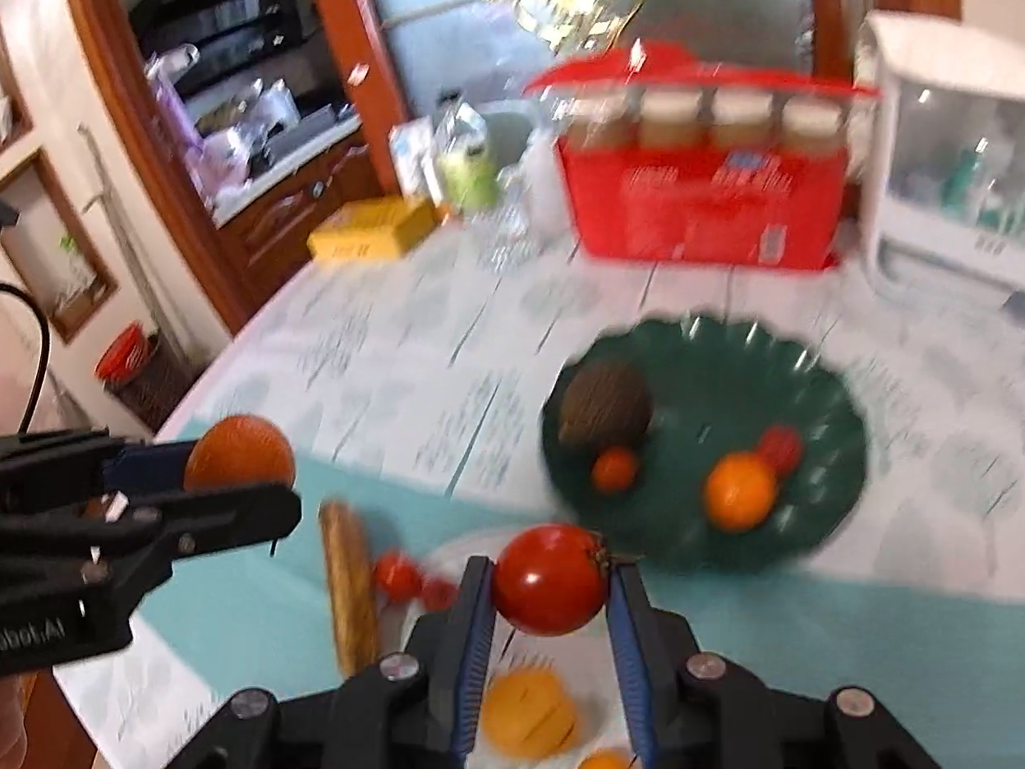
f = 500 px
farthest of the red box and the tomato: the red box
the big yellow fruit at column 530, row 715 vs the green plate nearer: the big yellow fruit
point-to-point distance the avocado at column 604, row 400–the banana at column 347, row 587: 20.7 centimeters
the red box at column 700, row 215 to the orange fruit at column 739, row 489 dist: 30.0 centimeters
